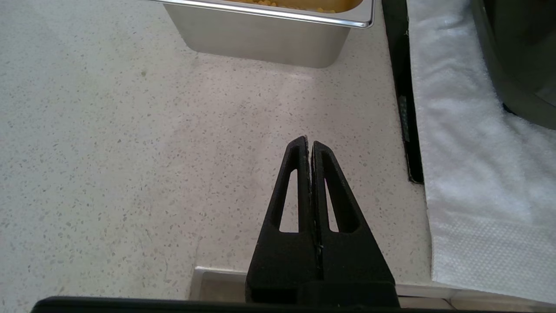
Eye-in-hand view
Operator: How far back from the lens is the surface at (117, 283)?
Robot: 269 millimetres
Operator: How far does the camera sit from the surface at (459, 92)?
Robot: 353 millimetres
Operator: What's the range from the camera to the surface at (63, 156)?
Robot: 331 millimetres
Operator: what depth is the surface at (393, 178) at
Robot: 312 millimetres
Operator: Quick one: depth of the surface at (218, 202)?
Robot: 303 millimetres
